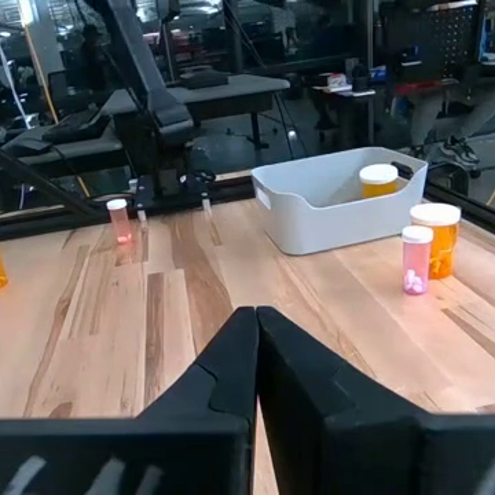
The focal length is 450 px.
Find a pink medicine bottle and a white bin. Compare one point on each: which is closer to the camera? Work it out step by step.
Pink medicine bottle: at (418, 234), depth ≈ 40.7 cm
White bin: at (316, 215), depth ≈ 51.2 cm
Depths: 40.7 < 51.2
Closer: pink medicine bottle
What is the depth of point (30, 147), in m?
1.040
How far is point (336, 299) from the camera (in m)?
0.439
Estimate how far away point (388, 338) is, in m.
0.371
